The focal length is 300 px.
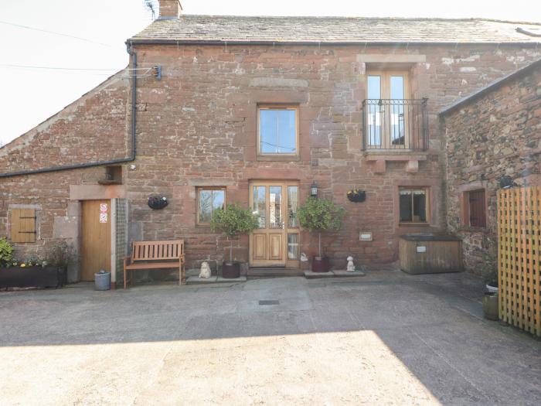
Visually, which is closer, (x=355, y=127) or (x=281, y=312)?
(x=281, y=312)

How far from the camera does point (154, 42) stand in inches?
287

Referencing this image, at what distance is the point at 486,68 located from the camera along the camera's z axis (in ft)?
24.8

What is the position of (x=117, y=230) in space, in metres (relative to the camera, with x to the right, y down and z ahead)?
(-3.37, 0.60, 6.52)

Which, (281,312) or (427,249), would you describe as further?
(427,249)

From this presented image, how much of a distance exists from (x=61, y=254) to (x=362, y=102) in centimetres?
811

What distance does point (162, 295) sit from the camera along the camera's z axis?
5.84 m

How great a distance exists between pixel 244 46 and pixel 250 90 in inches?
44.0

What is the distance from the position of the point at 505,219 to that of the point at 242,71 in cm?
628

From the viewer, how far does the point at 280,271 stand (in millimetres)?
7160

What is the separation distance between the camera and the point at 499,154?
5668 millimetres

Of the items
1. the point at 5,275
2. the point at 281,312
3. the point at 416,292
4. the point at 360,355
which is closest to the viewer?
the point at 360,355

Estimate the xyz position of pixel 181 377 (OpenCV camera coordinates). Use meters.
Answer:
(-0.86, 1.68, 2.85)

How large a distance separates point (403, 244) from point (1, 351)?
7.40 metres

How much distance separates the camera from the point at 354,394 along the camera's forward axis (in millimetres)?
2527

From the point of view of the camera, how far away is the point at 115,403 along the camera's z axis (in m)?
2.47

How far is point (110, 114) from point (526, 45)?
10.6m

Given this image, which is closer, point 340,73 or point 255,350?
point 255,350

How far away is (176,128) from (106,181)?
6.85 ft

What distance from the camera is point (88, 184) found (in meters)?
7.17

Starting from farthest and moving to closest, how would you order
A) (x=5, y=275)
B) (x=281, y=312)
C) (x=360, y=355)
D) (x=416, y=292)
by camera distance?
(x=5, y=275)
(x=416, y=292)
(x=281, y=312)
(x=360, y=355)

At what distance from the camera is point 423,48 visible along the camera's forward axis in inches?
298

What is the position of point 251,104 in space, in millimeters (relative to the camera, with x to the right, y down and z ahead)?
(-474, -2455, 7379)
